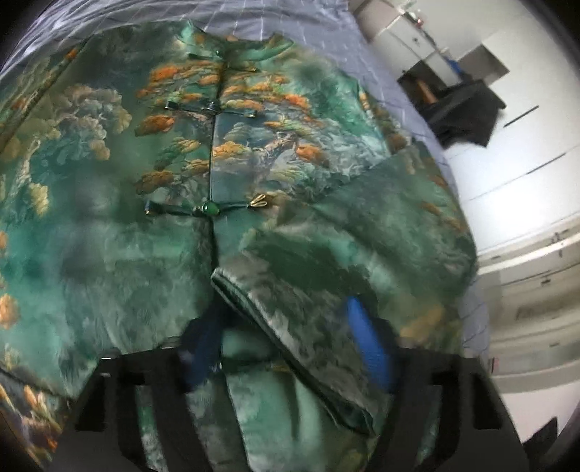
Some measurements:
[request] Estimate the extra distance from the camera to the point at (455,98) compared with the point at (431,143). In millimetres, please. Reply in plain English.
[reply] It's 642 millimeters deeper.
[request] depth from camera for the point at (297,386)
In millimetres, please. Reply in plain English.
[reply] It's roughly 109 millimeters from the lens.
[request] Would you say the point at (469,184) or the point at (267,215) is farther from the camera? Reply in plain English.
[reply] It's the point at (469,184).
[request] Tell me whether the point at (230,182) is closer to the camera than the point at (114,257). Answer yes or no.
[reply] no
[request] How much distance lies between the point at (431,143) and the point at (469,184), point to point? In millimetres, please. Reply in plain English.
[reply] Approximately 1711 millimeters.
